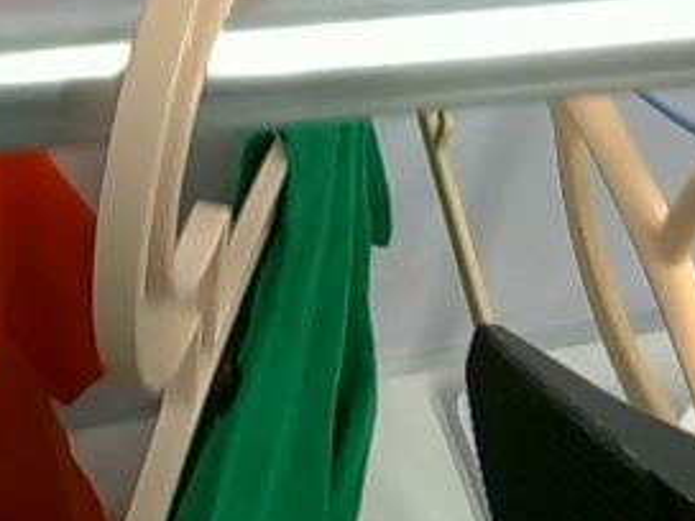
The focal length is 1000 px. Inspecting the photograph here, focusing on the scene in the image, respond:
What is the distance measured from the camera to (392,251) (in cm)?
61.3

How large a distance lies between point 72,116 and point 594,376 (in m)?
0.65

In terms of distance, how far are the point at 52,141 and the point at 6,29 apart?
16 millimetres

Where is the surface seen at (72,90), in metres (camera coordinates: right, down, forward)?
(-0.036, -0.022, 0.125)

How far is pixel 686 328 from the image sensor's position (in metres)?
0.21

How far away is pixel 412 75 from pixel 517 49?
0.01 m

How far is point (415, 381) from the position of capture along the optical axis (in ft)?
2.35

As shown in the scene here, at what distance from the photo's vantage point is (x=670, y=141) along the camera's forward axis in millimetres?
611

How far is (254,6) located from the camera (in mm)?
133

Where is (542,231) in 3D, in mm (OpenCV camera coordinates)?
(121, -19, 646)

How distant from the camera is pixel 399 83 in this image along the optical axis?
14.0 cm

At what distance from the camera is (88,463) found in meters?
0.64

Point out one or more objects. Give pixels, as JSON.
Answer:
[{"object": "beige hanger", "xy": [172, 162]}]

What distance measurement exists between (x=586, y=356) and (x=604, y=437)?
66.1cm

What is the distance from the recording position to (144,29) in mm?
117
